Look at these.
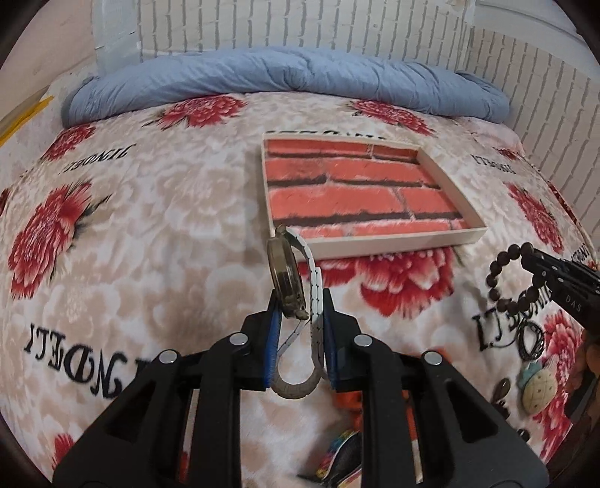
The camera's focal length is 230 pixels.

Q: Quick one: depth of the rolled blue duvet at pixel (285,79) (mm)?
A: 621 millimeters
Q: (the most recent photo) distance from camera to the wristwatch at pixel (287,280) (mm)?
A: 104 millimeters
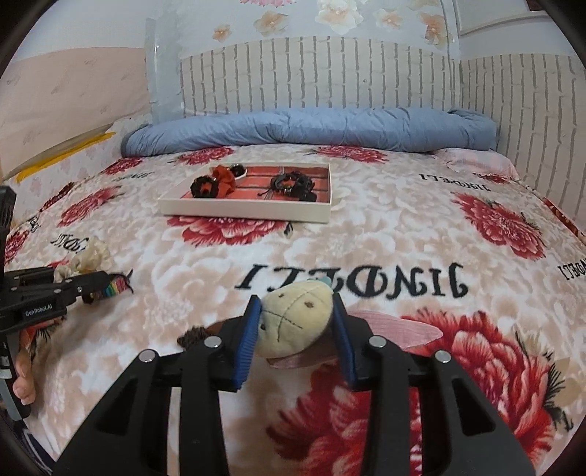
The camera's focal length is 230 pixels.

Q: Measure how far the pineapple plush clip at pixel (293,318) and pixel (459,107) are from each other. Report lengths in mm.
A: 1625 millimeters
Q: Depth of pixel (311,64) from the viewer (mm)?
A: 1015 millimeters
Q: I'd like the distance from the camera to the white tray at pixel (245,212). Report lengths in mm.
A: 368 millimeters
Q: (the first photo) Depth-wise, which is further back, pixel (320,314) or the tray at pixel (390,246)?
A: the tray at pixel (390,246)
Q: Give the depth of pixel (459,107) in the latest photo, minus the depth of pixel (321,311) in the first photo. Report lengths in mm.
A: 856 millimeters
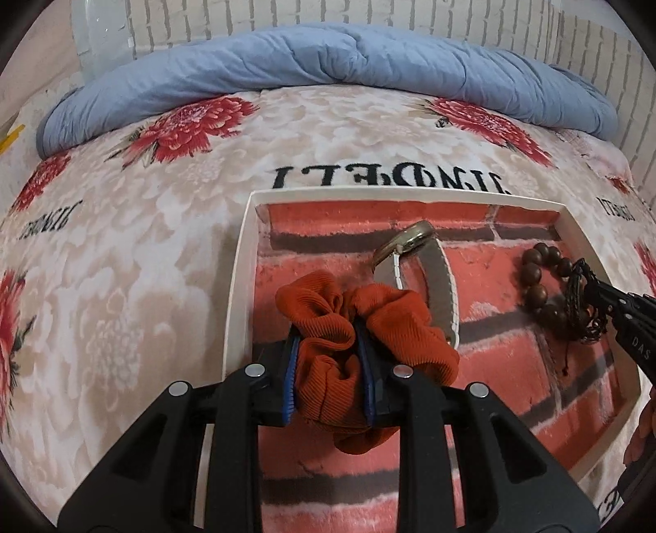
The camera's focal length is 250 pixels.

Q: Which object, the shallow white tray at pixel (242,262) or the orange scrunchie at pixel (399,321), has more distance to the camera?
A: the shallow white tray
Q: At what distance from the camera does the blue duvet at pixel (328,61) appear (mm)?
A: 396 millimeters
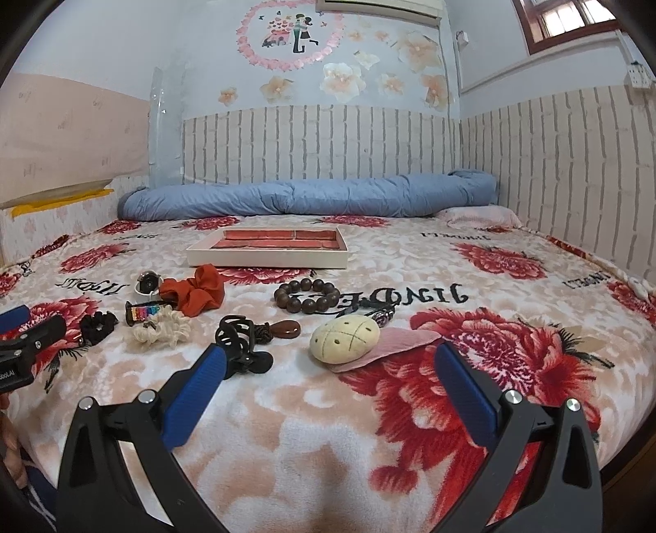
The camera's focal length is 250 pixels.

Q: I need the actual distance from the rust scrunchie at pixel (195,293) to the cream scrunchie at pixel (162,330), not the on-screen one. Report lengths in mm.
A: 82 millimeters
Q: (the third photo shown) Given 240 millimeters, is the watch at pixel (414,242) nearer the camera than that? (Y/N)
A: Y
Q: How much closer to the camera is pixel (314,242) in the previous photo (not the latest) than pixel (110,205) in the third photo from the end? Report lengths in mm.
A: 287 millimeters
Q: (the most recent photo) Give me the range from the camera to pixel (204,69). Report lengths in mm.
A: 1130 millimeters
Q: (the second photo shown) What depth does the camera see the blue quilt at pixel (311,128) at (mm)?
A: 854 millimeters
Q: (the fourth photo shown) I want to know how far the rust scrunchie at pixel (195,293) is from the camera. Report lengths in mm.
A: 297 millimeters
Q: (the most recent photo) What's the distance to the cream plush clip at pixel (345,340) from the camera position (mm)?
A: 195 millimeters
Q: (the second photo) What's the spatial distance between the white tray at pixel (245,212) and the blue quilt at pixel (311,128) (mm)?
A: 658 millimeters
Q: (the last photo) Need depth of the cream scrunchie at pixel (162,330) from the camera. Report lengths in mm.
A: 222 millimeters
